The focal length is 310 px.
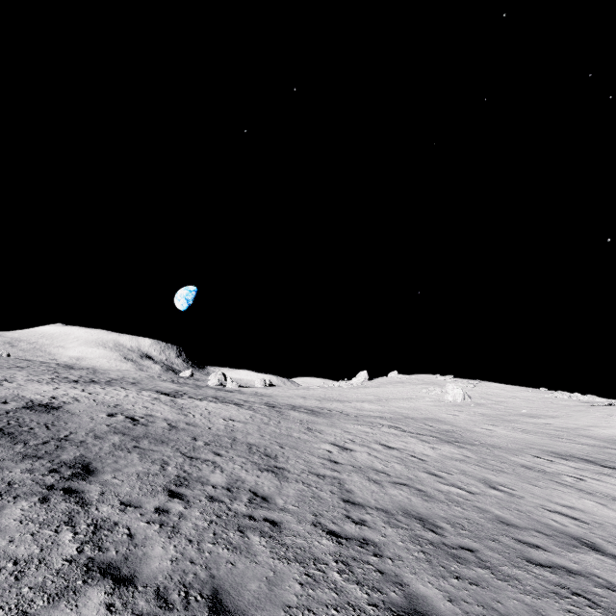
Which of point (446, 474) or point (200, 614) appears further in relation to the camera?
point (446, 474)

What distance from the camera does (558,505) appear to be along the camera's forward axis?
33.8 ft

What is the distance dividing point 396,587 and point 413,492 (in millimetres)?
5610

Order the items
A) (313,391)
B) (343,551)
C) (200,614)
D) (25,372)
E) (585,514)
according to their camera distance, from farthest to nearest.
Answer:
(313,391), (25,372), (585,514), (343,551), (200,614)

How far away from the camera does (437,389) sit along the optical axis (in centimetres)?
4947

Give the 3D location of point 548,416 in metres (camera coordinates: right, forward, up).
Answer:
(25.83, 33.12, -11.65)

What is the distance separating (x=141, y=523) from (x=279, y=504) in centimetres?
304

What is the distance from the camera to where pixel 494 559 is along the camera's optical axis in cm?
612

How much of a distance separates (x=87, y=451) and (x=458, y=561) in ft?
32.1

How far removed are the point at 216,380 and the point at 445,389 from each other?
42.6 metres

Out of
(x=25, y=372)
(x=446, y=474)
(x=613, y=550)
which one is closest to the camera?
(x=613, y=550)

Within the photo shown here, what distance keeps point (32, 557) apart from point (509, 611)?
672 centimetres

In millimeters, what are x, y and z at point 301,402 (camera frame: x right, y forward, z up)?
(-803, 39531, -12168)

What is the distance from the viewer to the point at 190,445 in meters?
11.6

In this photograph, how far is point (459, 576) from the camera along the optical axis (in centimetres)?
531

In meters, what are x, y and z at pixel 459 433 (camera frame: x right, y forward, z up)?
(11.59, 23.55, -9.60)

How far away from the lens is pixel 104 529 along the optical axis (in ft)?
16.4

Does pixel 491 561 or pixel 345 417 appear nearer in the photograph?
pixel 491 561

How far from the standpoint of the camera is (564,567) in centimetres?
627

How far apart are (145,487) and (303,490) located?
3.97m

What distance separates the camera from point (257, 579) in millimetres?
4352

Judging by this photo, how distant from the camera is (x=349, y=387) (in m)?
59.2
